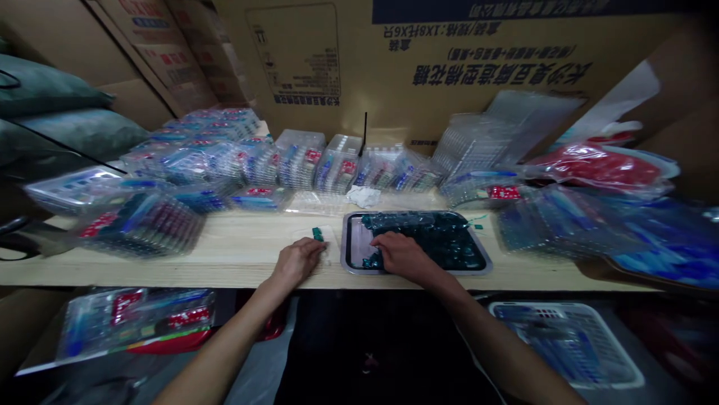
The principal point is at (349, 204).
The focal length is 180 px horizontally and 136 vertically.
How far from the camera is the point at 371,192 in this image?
0.492 m

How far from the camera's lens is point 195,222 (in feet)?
1.555

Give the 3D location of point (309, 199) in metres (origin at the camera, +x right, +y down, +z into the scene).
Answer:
(-0.135, -0.024, 0.600)

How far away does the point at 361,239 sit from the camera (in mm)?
441

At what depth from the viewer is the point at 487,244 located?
0.414m

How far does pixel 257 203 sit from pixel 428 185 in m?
0.494

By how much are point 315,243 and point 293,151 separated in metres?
0.350

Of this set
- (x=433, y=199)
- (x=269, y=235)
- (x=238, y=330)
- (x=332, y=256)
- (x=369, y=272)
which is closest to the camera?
(x=238, y=330)

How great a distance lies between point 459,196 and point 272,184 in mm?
546

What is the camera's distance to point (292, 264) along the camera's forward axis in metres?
0.320

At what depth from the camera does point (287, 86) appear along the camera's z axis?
56.9cm

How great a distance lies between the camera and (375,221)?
0.428 m

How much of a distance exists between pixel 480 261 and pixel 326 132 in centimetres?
69.8

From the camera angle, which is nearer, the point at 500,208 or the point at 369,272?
the point at 369,272

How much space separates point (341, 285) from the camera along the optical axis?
0.354 meters

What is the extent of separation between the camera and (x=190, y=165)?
560mm

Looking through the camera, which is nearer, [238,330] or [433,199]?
[238,330]

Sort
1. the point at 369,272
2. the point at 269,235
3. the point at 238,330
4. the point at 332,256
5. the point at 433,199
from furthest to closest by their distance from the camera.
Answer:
the point at 433,199, the point at 269,235, the point at 332,256, the point at 369,272, the point at 238,330

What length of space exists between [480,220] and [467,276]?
0.211m

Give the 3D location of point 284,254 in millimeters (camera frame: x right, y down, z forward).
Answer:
(-122, 124, 335)

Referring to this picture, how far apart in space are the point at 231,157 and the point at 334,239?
0.483 meters

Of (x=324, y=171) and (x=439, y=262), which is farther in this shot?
(x=324, y=171)

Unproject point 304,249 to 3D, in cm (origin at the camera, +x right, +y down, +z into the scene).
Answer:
(-8.5, 11.1, 33.7)
